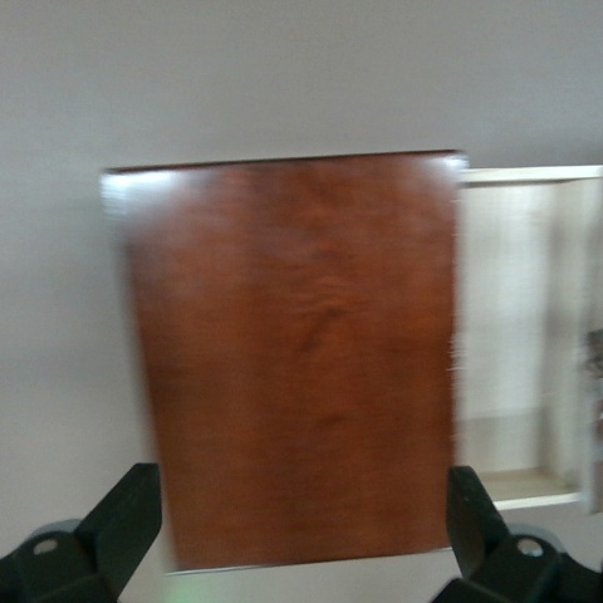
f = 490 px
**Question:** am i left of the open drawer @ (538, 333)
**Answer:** yes

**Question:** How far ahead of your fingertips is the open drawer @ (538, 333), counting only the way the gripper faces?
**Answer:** 13.3in

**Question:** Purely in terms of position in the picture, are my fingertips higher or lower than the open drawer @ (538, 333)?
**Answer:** lower

